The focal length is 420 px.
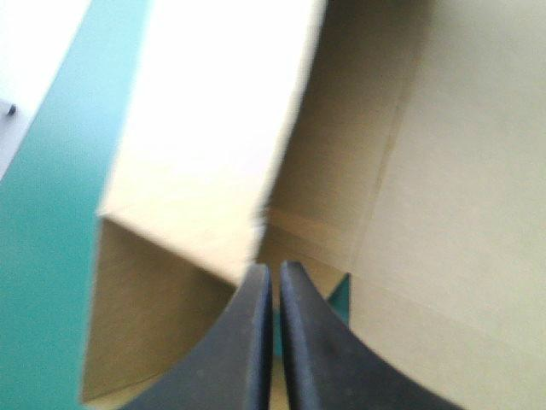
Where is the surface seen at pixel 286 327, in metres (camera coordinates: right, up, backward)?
(0.004, -0.033, -0.097)

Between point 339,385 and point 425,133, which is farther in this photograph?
point 425,133

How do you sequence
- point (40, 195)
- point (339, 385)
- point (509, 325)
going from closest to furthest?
point (339, 385) → point (509, 325) → point (40, 195)

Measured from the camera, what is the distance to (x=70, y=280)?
1.530 feet

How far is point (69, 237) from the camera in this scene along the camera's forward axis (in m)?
0.478

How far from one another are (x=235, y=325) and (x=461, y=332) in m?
0.297

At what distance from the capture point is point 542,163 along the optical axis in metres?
0.332

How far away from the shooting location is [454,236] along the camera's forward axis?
0.336m

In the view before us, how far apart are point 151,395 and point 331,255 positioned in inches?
12.47

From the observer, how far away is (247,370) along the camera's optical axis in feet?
0.227

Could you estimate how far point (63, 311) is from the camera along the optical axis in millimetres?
461

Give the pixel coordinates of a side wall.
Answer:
(214,128)

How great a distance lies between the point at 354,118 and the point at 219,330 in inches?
12.89

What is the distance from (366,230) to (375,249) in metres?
0.018

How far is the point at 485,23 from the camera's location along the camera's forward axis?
368 millimetres

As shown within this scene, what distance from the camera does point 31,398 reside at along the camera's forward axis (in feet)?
1.481

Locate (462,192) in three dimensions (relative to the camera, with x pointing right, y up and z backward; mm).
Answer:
(155, -7, -342)

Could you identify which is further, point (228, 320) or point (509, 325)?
point (509, 325)
